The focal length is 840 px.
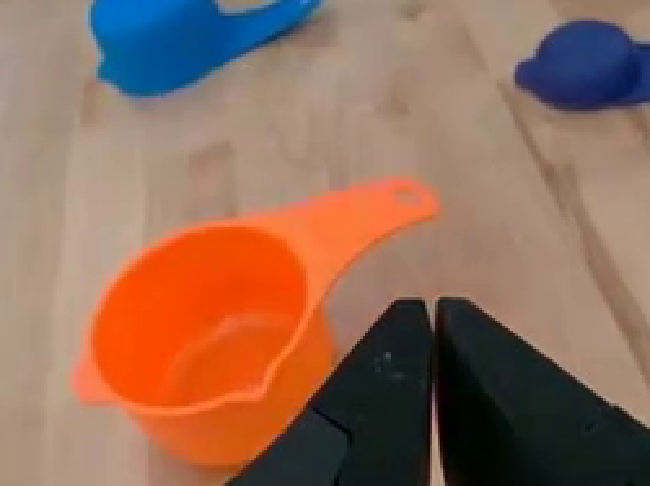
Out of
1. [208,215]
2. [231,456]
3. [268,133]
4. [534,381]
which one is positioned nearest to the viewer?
[534,381]

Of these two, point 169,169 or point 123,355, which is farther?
point 169,169

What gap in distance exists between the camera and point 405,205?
320mm

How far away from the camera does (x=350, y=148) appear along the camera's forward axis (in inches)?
16.40

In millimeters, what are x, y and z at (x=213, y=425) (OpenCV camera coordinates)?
(-37, 61, 287)

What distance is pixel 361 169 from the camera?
1.328 ft

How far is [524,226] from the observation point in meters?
0.354

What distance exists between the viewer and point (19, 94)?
1.751 ft

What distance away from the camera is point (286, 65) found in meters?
0.477

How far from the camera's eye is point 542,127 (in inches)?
15.37

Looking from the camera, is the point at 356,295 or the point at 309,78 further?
the point at 309,78

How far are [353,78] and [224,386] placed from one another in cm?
19.4

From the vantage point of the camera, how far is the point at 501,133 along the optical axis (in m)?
0.395

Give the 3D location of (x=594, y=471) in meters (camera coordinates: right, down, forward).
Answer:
(0.020, 0.017, 0.063)

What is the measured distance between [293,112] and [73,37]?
0.203 meters

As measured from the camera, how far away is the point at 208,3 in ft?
1.583

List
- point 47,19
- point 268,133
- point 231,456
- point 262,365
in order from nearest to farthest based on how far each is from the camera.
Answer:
point 231,456, point 262,365, point 268,133, point 47,19

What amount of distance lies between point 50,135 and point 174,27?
9.8 cm

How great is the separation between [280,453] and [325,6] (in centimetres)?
47.0

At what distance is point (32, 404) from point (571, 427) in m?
0.331

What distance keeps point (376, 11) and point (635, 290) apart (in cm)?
24.7

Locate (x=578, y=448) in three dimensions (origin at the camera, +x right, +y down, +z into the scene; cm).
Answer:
(2.0, 1.6, 6.7)
